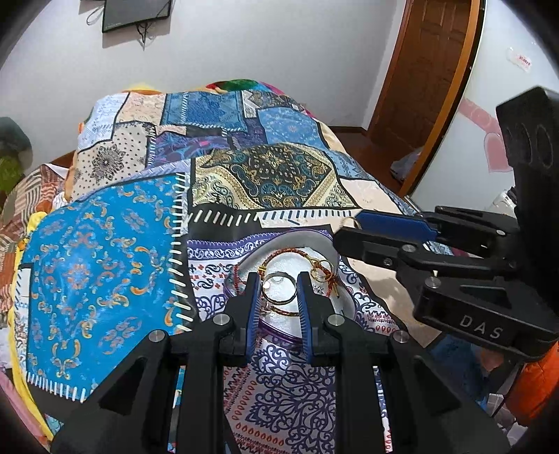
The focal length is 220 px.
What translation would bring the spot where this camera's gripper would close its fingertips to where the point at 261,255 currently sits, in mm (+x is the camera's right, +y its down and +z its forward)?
(-15, -11, 42)

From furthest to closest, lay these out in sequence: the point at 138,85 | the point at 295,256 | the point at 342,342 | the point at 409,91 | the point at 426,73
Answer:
the point at 409,91 > the point at 426,73 > the point at 138,85 > the point at 295,256 > the point at 342,342

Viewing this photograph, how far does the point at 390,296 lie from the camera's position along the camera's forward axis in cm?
18.6

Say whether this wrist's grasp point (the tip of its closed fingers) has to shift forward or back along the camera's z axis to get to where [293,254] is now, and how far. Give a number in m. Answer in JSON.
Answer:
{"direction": "forward", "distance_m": 0.051}

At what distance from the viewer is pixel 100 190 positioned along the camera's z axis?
0.688 feet

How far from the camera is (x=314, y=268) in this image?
0.17 m

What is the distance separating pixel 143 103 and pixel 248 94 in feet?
1.15

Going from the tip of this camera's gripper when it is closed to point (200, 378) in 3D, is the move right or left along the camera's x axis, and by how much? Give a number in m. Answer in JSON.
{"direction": "left", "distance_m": 0.023}

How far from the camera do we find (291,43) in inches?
43.02

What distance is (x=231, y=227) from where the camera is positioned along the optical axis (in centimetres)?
22.4

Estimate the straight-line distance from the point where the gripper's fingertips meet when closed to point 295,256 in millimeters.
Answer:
53

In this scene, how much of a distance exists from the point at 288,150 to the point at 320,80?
5.129 ft

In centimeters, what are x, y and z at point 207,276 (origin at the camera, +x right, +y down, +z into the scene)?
(-6.4, 4.5, 17.8)

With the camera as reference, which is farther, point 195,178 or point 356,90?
point 356,90

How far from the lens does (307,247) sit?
188 millimetres

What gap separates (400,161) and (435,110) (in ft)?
1.86

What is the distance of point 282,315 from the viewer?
0.485ft

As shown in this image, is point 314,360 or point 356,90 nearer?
point 314,360

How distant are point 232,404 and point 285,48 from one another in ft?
5.51

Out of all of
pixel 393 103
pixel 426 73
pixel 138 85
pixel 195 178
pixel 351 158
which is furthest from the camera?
pixel 393 103

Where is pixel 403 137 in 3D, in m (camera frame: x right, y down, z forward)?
(1.106, -0.784, 1.585)

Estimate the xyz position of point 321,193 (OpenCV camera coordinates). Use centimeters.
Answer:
(5.9, -4.6, 30.4)

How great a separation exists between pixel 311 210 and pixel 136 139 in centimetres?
45.4

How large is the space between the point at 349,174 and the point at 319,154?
66mm

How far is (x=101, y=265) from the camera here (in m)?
0.15

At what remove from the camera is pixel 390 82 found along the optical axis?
4.881ft

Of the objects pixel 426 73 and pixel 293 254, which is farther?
pixel 426 73
